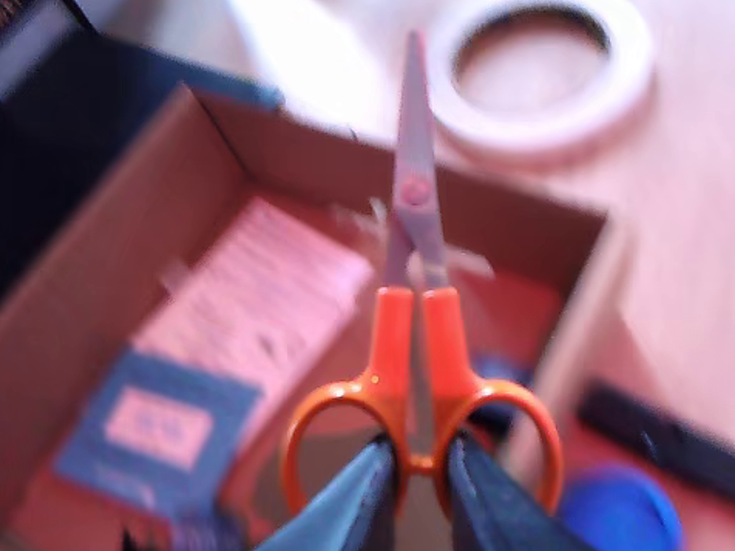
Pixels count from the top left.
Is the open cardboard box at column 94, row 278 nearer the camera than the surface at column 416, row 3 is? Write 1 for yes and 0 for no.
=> 1
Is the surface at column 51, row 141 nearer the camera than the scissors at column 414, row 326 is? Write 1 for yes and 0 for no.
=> 0
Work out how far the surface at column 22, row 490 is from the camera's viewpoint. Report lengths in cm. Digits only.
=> 30.8
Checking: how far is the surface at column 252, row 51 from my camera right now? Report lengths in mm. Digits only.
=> 433
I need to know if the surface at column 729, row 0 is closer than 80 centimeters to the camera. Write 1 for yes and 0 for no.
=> 1
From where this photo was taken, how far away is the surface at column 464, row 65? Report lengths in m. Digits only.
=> 0.381
